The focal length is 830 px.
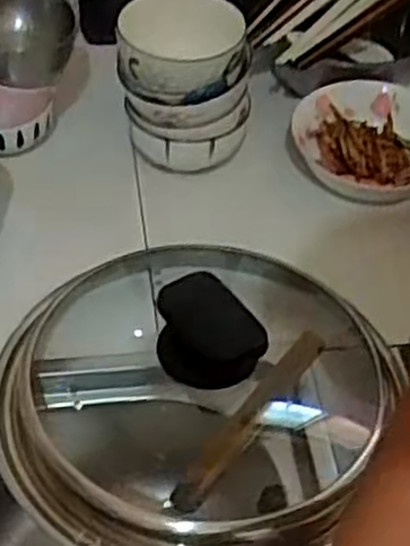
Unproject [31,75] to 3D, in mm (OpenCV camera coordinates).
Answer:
(-170, -192, 819)

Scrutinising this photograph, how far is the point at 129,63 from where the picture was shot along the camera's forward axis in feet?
2.58

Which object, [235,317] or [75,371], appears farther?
[75,371]

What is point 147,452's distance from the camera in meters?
0.78

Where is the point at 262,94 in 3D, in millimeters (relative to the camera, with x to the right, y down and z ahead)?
(68, -212, 1026)

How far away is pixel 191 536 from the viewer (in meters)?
0.57

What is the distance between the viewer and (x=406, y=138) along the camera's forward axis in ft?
3.02

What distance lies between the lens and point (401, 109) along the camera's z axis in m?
0.94

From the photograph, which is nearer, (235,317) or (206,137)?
(235,317)

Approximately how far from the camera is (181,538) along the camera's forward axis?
1.889ft

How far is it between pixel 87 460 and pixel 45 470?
16.8cm

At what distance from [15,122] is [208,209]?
11.80 inches

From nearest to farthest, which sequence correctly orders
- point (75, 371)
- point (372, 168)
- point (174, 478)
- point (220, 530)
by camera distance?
point (220, 530) → point (75, 371) → point (174, 478) → point (372, 168)

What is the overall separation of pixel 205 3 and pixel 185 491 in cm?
47.9

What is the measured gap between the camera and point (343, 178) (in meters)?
0.85

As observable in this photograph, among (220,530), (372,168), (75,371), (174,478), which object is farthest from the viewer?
(372,168)

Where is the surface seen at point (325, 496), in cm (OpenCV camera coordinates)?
(8.7, 16.1, 59.0)

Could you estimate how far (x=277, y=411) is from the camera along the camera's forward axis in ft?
2.82

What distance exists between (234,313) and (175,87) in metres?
0.27

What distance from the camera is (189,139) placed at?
2.738ft

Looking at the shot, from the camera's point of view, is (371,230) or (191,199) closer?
(371,230)

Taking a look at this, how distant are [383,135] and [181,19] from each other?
25.1 centimetres

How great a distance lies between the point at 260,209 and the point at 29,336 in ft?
1.66
